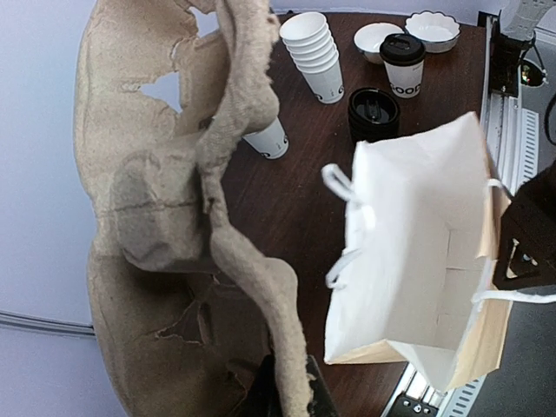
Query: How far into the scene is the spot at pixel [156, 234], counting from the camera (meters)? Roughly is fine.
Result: about 0.08 meters
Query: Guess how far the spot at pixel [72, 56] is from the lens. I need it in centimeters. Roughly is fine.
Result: about 46 centimeters
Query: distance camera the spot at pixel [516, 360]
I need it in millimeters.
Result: about 315 millimeters
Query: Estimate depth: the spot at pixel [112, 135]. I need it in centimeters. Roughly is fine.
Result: about 10 centimeters
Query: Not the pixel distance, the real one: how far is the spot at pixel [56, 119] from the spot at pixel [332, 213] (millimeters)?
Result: about 619 millimeters
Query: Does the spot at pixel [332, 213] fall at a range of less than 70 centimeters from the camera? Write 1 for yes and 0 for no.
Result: 1
